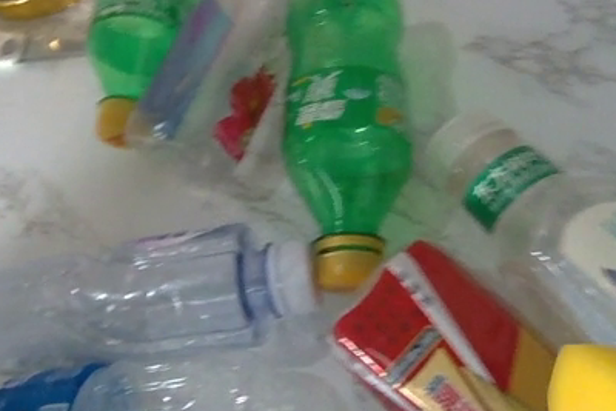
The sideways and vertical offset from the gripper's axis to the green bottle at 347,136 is 4.0 cm right and 3.6 cm down.
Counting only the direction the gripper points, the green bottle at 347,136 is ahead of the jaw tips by 17.1 cm.
